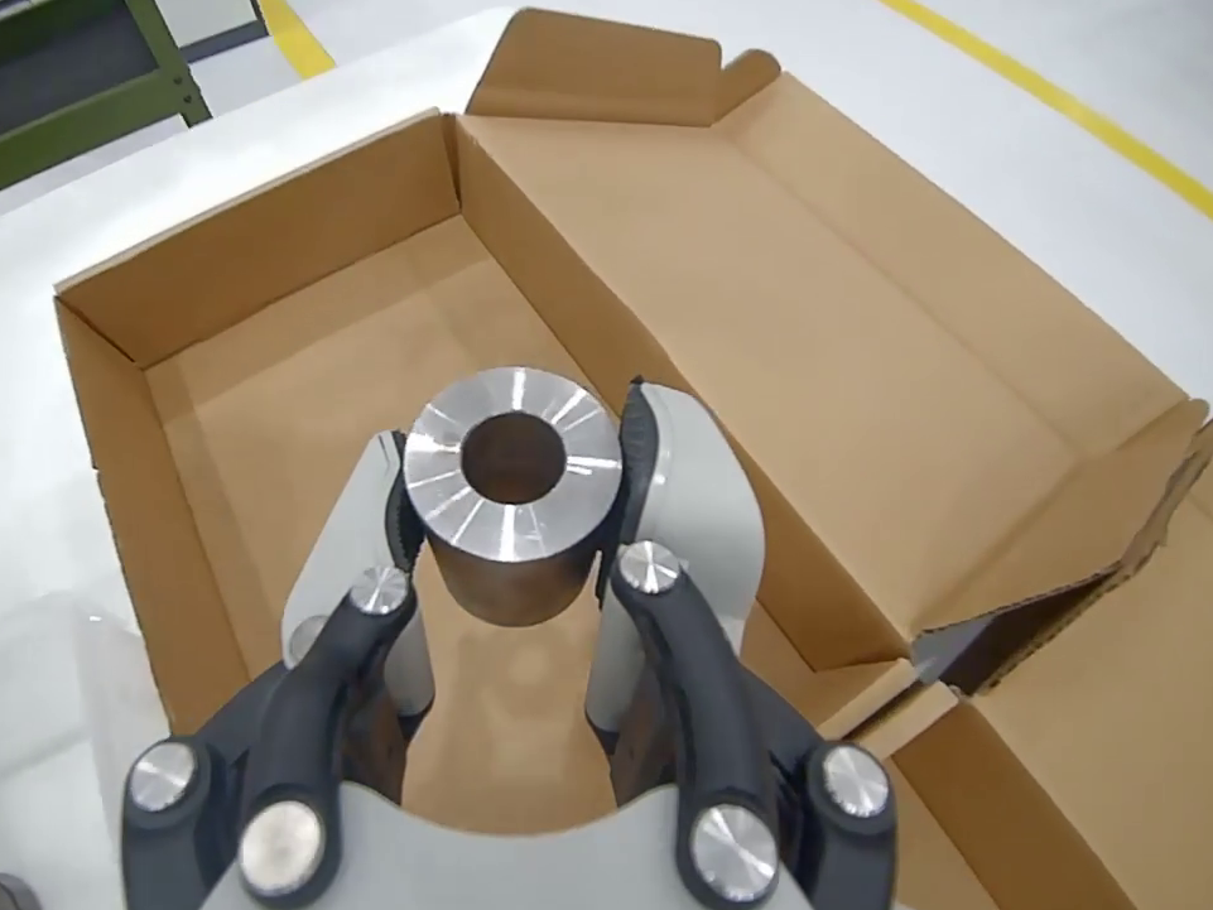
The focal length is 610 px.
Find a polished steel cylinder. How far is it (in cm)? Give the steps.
Location: (486, 438)
Edges: (425, 533), (618, 451)
Size in pixels = √((618 - 425)² + (533 - 451)²) = 210 px
Physical size ≈ 3.7 cm
Depth = focal length · physical size / size in pixels = 610 · 3.7 / 210 = 10.7 cm
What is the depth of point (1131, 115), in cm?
130.4
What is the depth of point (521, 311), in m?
0.33
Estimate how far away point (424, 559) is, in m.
0.27
